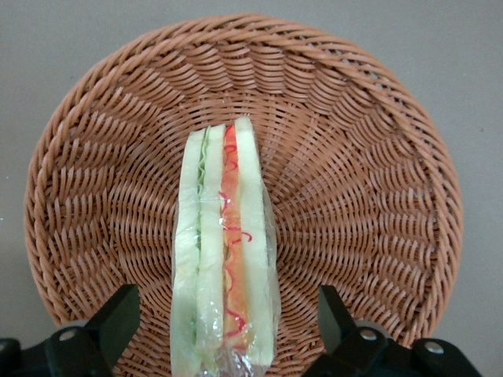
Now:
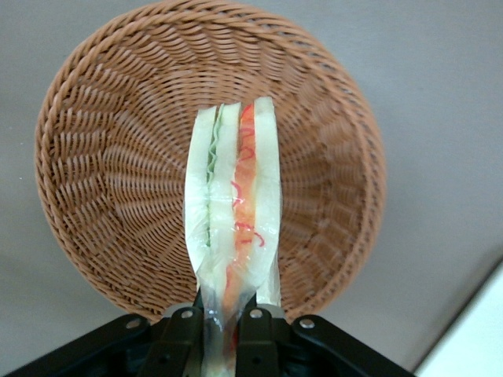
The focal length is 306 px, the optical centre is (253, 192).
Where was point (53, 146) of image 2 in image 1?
[50, 184]
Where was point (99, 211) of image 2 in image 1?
[99, 262]
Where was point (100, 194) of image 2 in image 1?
[101, 241]
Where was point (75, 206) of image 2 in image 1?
[70, 257]
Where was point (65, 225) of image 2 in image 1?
[56, 283]
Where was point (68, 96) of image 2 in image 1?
[77, 125]
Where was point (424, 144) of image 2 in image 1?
[484, 191]
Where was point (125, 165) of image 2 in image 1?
[136, 207]
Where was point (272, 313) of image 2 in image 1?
on the gripper
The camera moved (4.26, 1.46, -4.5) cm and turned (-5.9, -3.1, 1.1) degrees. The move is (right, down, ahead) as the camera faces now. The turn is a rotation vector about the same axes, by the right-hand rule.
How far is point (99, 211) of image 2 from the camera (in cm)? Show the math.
Same point in image 1: (99, 262)
Lens distortion: small
Without the rotation = (99, 262) rotated by (5.9, 3.1, -1.1) degrees = (123, 231)
Parallax in x = 123 − 99 = 24 px
Pixels from centre = 123 − 253 = -130 px
Depth = (focal length × move right − pixels from centre × move ahead) ÷ parallax = (306 × 4.26 − (-130) × (-4.5)) ÷ 24 = (1303.56 − 585) ÷ 24 = 718.56 ÷ 24 = 29.9 cm
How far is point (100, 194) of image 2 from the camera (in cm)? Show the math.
Same point in image 1: (101, 241)
Lens distortion: small
Without the rotation = (101, 241) rotated by (5.9, 3.1, -1.1) degrees = (123, 211)
Parallax in x = 123 − 100 = 23 px
Pixels from centre = 123 − 253 = -130 px
Depth = (focal length × move right − pixels from centre × move ahead) ÷ parallax = (306 × 4.26 − (-130) × (-4.5)) ÷ 23 = (1303.56 − 585) ÷ 23 = 718.56 ÷ 23 = 31.2 cm
